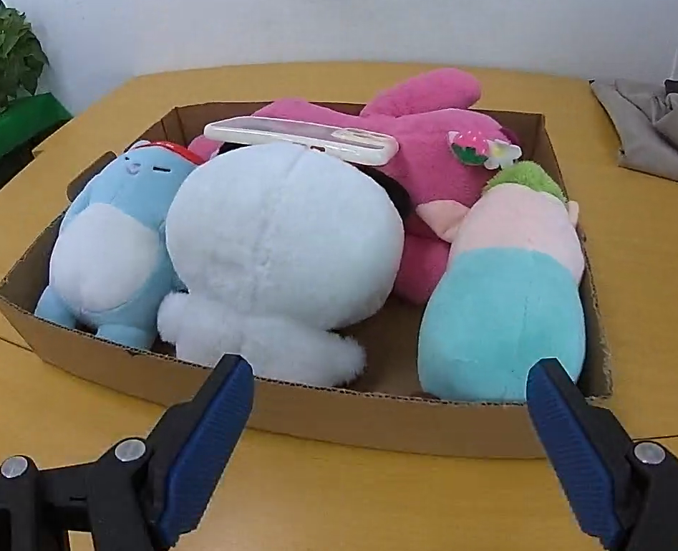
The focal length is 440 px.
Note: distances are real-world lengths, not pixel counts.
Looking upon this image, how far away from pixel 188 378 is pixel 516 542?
0.22 meters

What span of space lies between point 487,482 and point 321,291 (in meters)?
0.16

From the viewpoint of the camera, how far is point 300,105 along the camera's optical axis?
39.4cm

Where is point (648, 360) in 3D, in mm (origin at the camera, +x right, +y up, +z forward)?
(243, -73, 285)

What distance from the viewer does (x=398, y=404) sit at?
0.699ft

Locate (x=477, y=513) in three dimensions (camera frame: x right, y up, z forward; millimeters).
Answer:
(79, -146, 231)

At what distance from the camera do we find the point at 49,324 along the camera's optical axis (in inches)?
10.01

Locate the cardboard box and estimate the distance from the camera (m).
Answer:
(314, 408), 0.236 m

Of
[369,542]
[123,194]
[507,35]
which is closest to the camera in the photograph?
[369,542]

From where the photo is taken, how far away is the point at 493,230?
25.4cm

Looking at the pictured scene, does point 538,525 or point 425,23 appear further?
point 425,23

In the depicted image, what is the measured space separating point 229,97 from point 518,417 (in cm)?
73.2

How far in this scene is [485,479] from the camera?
24.6cm

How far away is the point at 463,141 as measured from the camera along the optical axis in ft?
0.97

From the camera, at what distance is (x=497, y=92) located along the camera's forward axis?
2.278 feet

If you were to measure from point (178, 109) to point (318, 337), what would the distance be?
0.39m

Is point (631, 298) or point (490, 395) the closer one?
point (490, 395)

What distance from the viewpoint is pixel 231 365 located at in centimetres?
10.9
